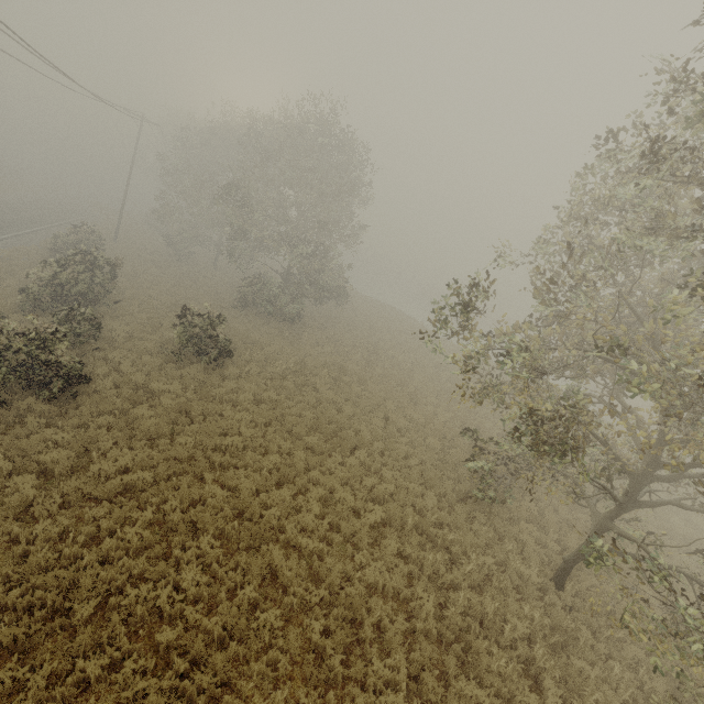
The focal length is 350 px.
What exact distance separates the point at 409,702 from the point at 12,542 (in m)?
8.94

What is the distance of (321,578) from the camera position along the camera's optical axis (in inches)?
345

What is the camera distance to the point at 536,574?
1012 centimetres

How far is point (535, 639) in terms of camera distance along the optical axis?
8734 millimetres

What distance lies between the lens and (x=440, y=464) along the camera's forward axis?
14680 mm

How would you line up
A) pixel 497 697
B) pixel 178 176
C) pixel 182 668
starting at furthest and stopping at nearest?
pixel 178 176
pixel 497 697
pixel 182 668

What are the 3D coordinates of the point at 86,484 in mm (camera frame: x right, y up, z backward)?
(-6828, -3407, -9047)

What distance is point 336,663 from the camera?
22.7ft

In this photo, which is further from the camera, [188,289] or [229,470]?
[188,289]

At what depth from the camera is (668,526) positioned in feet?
49.0

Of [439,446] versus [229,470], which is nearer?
[229,470]

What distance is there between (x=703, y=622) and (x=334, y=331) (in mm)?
24501

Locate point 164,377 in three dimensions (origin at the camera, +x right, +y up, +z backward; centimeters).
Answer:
(-774, -107, -1453)

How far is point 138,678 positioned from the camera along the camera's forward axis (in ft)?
18.7

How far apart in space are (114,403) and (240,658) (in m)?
9.44

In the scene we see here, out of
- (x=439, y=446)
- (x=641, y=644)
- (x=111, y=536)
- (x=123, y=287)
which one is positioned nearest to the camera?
(x=111, y=536)

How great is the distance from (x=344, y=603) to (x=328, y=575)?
29.5 inches

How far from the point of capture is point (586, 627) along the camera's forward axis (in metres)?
9.73

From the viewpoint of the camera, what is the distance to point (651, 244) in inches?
251

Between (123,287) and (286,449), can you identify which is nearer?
(286,449)
